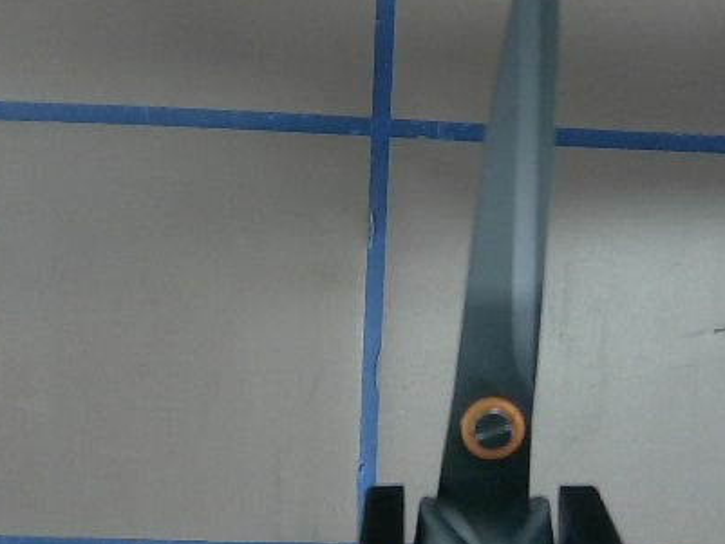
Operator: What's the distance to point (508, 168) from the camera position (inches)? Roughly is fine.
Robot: about 6 in
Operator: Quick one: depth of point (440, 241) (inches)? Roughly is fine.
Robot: about 18 in
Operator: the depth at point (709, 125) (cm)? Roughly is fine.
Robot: about 43 cm
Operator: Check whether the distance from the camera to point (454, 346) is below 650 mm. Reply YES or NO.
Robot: YES
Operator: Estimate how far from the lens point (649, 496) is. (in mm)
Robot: about 478 mm
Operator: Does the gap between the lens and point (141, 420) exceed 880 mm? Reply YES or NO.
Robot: NO
